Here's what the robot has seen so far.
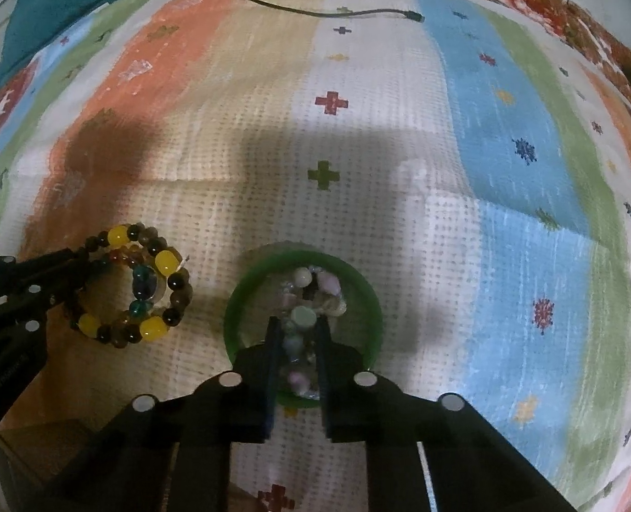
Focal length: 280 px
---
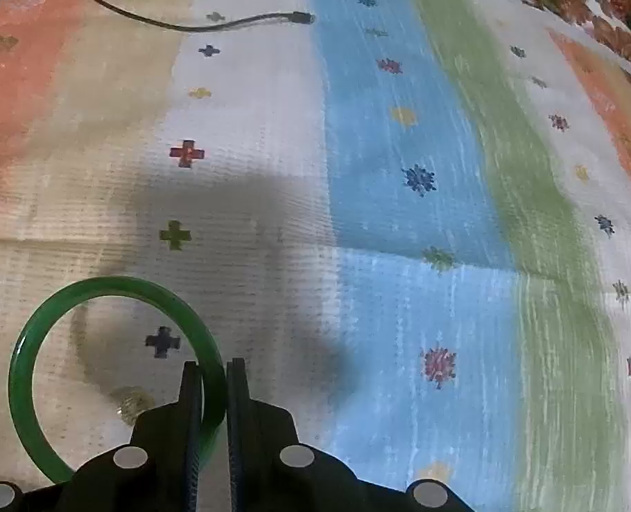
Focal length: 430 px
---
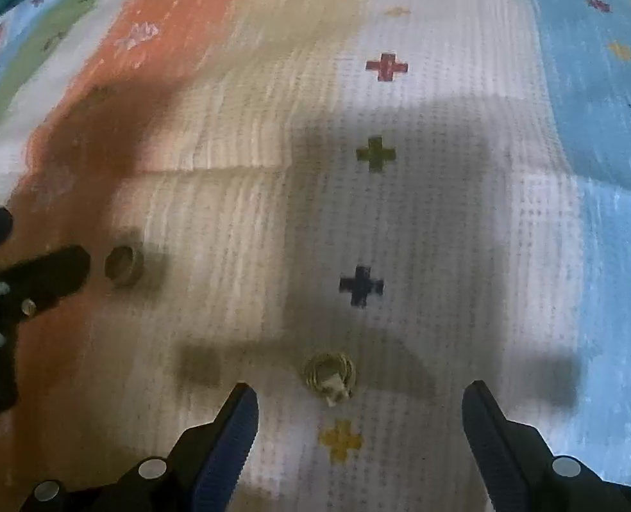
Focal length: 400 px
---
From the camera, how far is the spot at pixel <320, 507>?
around 11.7 centimeters
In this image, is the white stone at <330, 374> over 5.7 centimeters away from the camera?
yes
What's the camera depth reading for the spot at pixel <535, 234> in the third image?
around 13.3 centimeters
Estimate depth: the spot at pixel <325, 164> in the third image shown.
around 16.4 centimeters
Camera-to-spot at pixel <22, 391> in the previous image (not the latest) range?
around 10.5 centimeters
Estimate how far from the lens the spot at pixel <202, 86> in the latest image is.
around 20.0 centimeters
